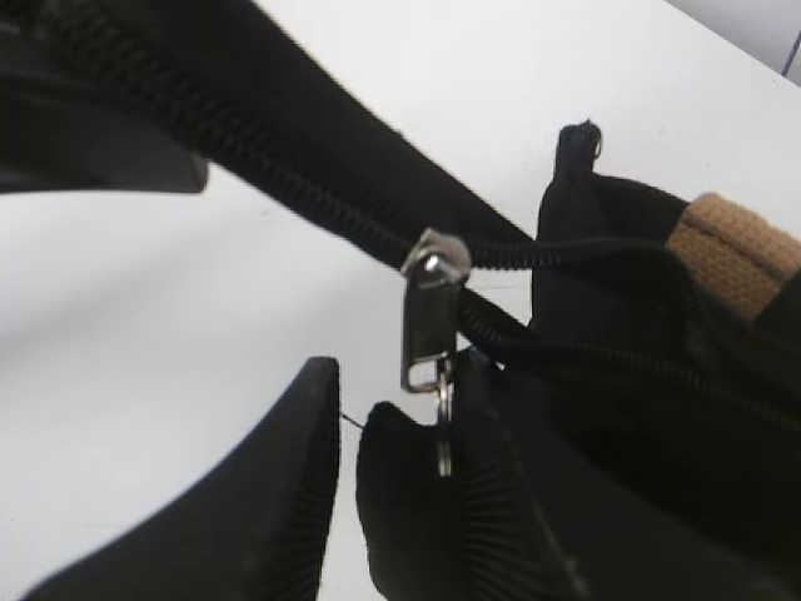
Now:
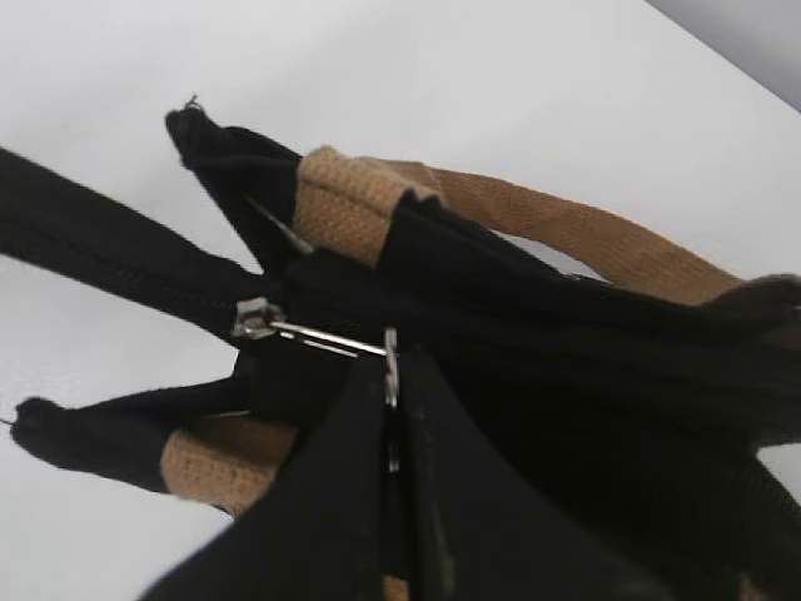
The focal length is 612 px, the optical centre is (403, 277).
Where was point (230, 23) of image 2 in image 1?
[468, 110]
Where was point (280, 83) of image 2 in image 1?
[512, 169]
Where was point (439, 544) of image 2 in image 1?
on the gripper
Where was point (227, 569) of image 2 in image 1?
on the gripper
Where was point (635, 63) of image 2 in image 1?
out of view
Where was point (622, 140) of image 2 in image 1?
out of view
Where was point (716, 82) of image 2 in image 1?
out of view
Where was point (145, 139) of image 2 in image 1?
hidden
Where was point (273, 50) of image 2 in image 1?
[506, 138]
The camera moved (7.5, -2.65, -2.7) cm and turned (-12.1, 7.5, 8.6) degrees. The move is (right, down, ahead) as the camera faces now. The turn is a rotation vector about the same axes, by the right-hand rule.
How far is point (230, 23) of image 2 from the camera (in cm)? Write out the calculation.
In image 1: (468, 110)
Lens distortion: small
Corrected for the turn = (468, 110) rotated by (12.1, -7.5, -8.6) degrees = (352, -41)
Parallax in x = 352 − 230 = 122 px
Pixels from centre = 352 − 403 = -51 px
Depth = (focal length × move right − pixels from centre × move ahead) ÷ parallax = (612 × 7.5 − (-51) × (-2.7)) ÷ 122 = (4590 − 137.7) ÷ 122 = 4452.3 ÷ 122 = 36.5 cm
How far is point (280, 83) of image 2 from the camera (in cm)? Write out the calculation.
In image 1: (512, 169)
Lens distortion: small
Corrected for the turn = (512, 169) rotated by (12.1, -7.5, -8.6) degrees = (407, 21)
Parallax in x = 407 − 280 = 127 px
Pixels from centre = 407 − 403 = 4 px
Depth = (focal length × move right − pixels from centre × move ahead) ÷ parallax = (612 × 7.5 − 4 × (-2.7)) ÷ 127 = (4590 − (-10.8)) ÷ 127 = 4600.8 ÷ 127 = 36.2 cm
